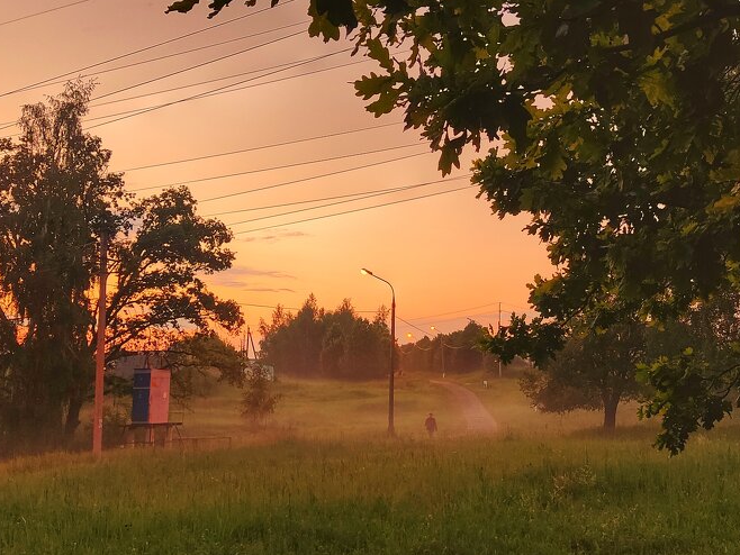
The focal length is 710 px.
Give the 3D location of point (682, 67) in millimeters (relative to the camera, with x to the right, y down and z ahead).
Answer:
(1917, -1289, 4144)

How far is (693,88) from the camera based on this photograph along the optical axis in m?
3.99

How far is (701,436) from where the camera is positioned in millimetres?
25500

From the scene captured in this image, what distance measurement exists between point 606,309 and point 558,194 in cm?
167

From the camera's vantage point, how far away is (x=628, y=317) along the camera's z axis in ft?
23.7

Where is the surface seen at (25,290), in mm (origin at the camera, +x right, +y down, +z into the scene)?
(-14587, 524, 32067)

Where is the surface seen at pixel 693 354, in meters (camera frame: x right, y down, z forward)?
(3.08, 0.73, 6.46)

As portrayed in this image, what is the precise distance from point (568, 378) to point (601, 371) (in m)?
1.77

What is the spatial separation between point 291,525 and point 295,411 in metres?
69.5

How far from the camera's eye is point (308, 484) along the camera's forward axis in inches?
615

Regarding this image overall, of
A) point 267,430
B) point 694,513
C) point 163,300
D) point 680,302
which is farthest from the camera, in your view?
point 267,430

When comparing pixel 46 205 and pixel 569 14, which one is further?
pixel 46 205

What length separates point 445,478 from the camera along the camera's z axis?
15248 millimetres

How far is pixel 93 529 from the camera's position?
12.7m

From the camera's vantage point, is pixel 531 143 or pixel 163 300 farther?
pixel 163 300

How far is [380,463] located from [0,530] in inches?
357

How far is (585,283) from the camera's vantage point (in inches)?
258

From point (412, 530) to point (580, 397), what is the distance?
101 feet

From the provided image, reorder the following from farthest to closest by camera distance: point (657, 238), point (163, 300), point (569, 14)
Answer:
1. point (163, 300)
2. point (657, 238)
3. point (569, 14)

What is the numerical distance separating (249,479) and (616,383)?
22447 millimetres

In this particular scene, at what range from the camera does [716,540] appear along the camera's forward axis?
9.79 m

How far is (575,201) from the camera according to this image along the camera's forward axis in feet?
19.9

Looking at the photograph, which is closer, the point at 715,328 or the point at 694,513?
the point at 694,513
